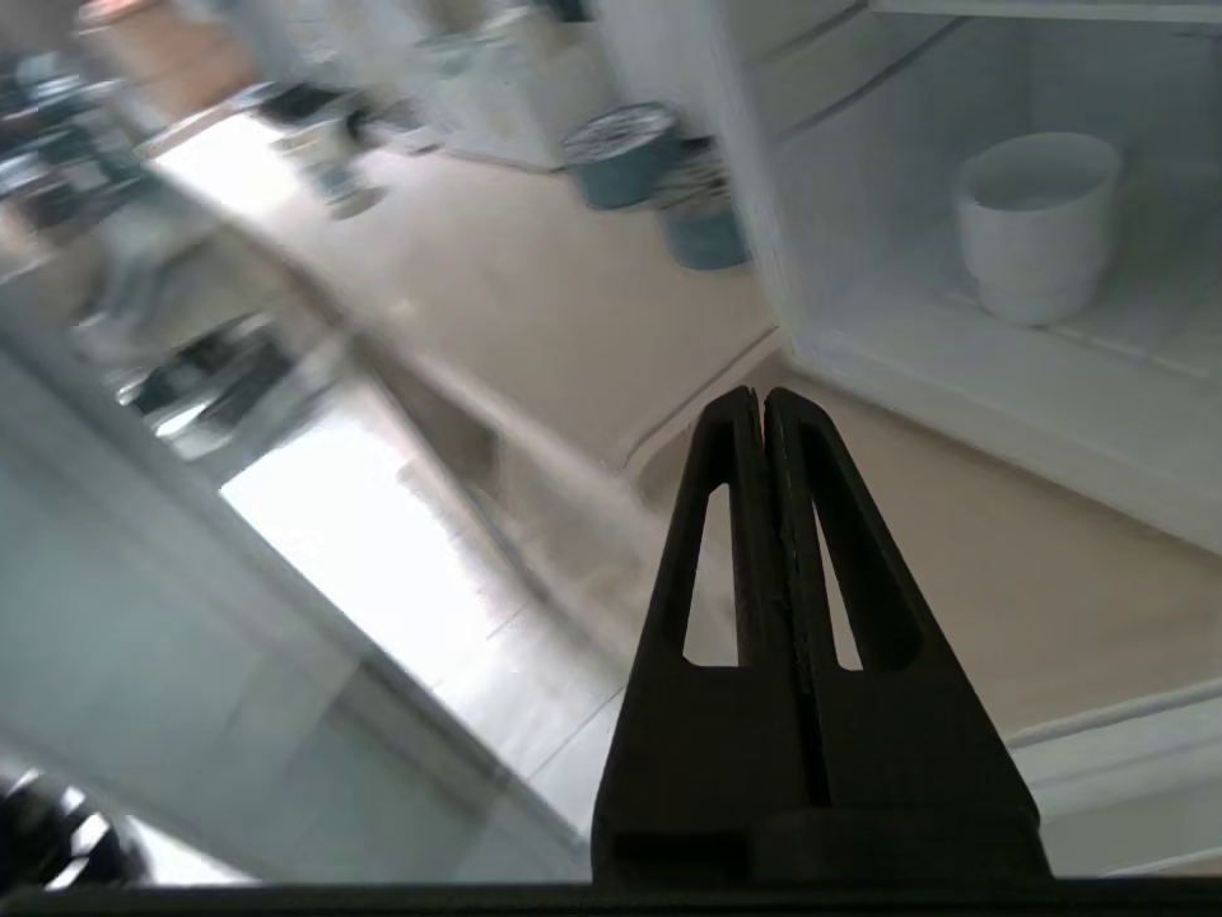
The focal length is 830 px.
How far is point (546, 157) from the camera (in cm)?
92.0
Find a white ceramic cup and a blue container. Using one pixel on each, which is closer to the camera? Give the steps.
White ceramic cup: pixel (1038, 182), depth ≈ 42.9 cm
Blue container: pixel (624, 148), depth ≈ 84.0 cm
Comparison: 42.9 < 84.0
Answer: white ceramic cup
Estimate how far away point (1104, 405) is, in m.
0.39
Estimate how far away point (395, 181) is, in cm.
120.9
